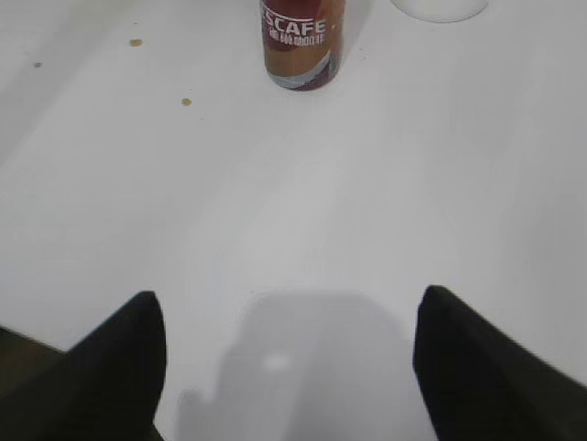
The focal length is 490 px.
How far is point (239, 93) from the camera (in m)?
0.404
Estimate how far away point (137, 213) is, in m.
0.341
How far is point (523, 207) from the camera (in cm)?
35.2
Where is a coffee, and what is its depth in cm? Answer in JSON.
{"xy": [300, 42], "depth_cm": 36.9}
